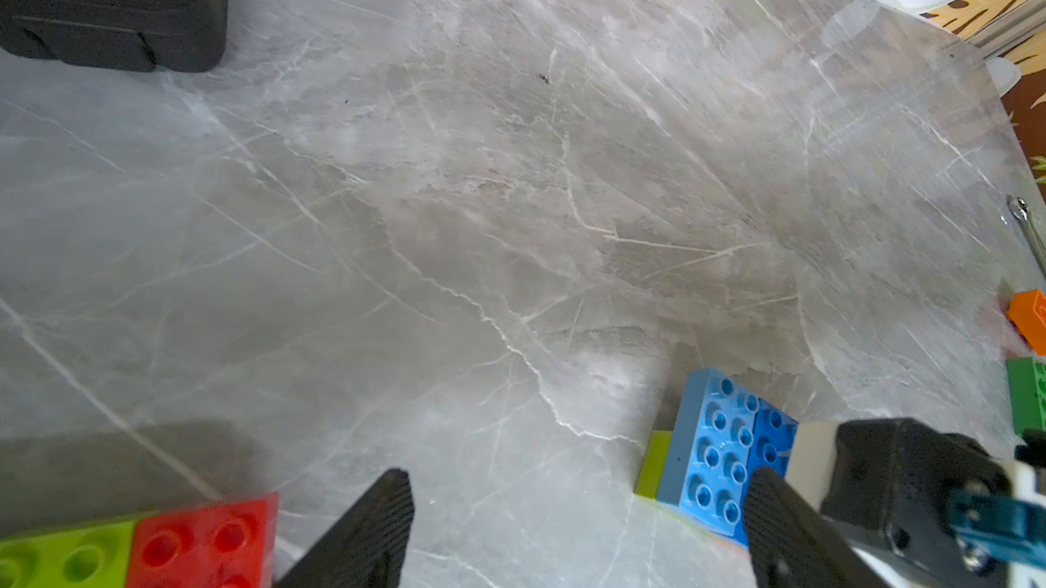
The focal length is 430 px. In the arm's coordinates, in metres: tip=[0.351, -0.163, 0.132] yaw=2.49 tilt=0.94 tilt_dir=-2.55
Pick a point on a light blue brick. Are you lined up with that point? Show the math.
Light blue brick: at (703, 483)
Where the gripper would land, going straight down: (473, 469)
Gap right in the picture ≈ 0.096 m
Gap up in the picture ≈ -0.006 m
Picture right, in the arm's axes = (cos(yaw), sin(yaw)) = (cos(2.49), sin(2.49)) = (-0.795, 0.606)
Picture up, in the arm's axes = (-sin(yaw), cos(yaw)) = (-0.606, -0.795)
Move = gap right × picture right + gap up × picture up = 0.096 × (-0.795, 0.606) + (-0.006) × (-0.606, -0.795) = (-0.073, 0.063) m
New position = tip + move = (0.351, -0.163) + (-0.073, 0.063) = (0.278, -0.100) m
Length of the move = √((-0.073)² + 0.063²) = 0.096 m
Lined up (within 0.02 m)? 0.096 ≥ 0.02, so no
